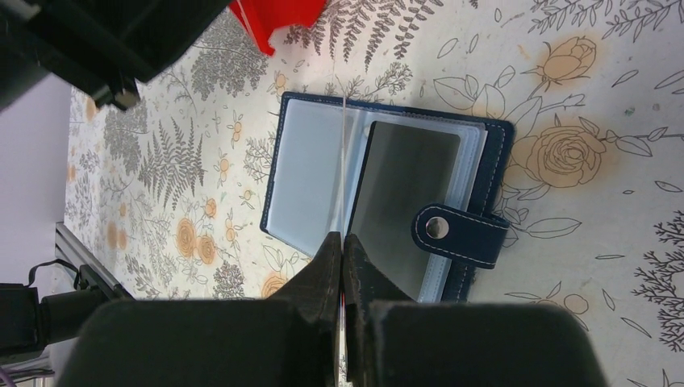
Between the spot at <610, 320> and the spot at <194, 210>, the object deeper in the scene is the spot at <194, 210>.
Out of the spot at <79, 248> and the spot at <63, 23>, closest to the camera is the spot at <63, 23>.
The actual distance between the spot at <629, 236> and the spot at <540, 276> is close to four centimetres.
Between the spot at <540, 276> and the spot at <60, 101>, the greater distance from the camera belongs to the spot at <60, 101>.
